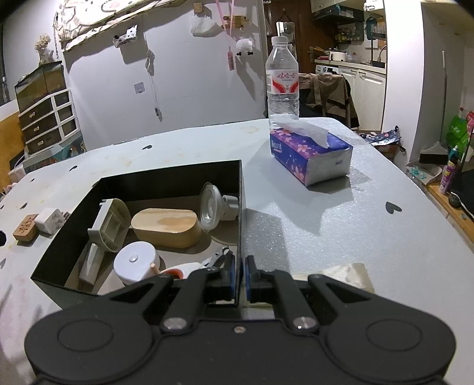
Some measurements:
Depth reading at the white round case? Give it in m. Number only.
0.200
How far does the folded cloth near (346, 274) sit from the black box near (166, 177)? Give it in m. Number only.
0.224
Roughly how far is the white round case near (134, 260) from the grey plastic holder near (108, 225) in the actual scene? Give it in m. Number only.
0.056
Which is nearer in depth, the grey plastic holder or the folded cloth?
folded cloth
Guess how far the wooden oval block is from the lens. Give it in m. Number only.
0.228
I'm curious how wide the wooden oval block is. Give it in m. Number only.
0.044
